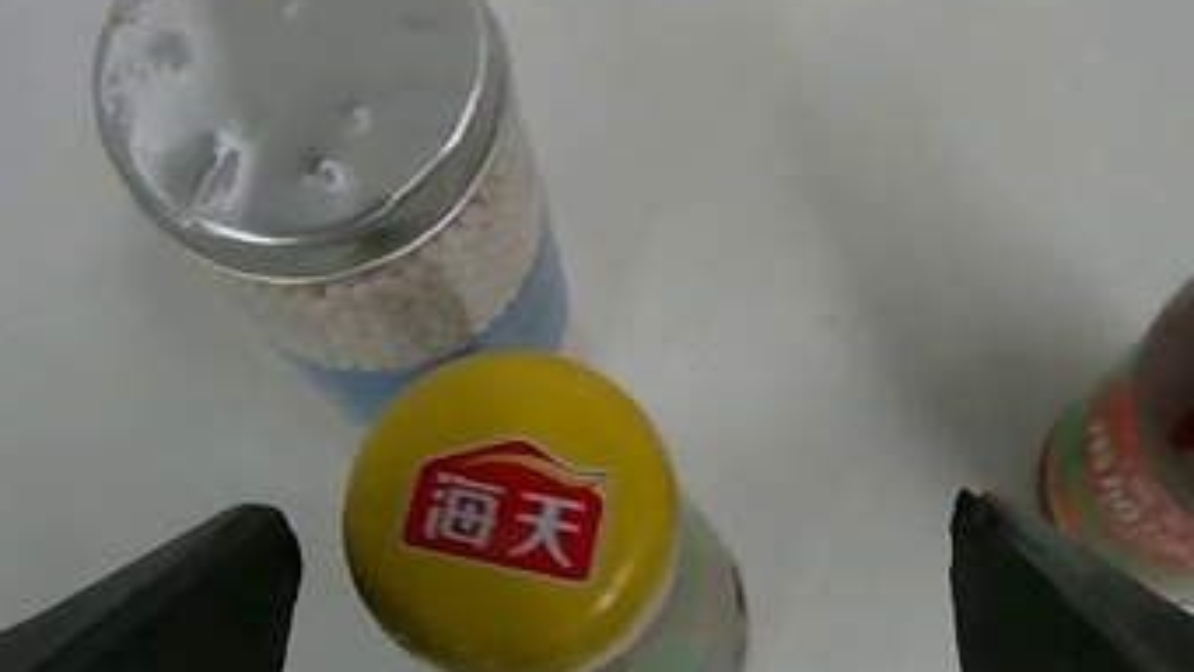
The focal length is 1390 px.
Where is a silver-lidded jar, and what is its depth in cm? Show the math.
Pixel: (299, 61)
Edges: (153, 216), (511, 82)
Apparent span = sqrt((511 - 153)^2 + (216 - 82)^2) = 382 px
Physical span ≈ 5.2 cm
Distance from the camera = focal length * physical span / apparent span = 1390 * 5.2 / 382 = 18.9 cm
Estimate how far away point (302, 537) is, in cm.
32.2
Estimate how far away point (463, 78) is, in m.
0.19
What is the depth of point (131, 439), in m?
0.33
